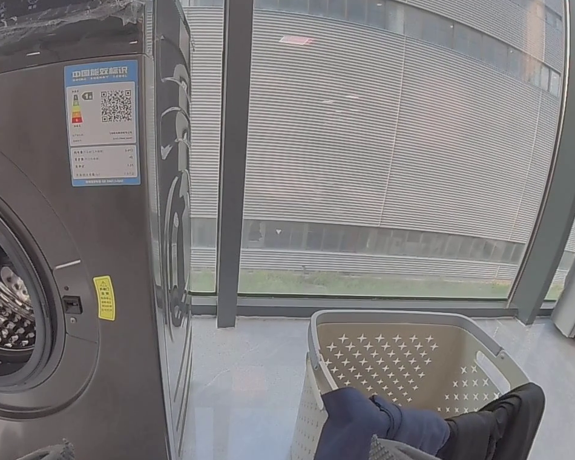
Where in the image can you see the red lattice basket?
No red lattice basket visible

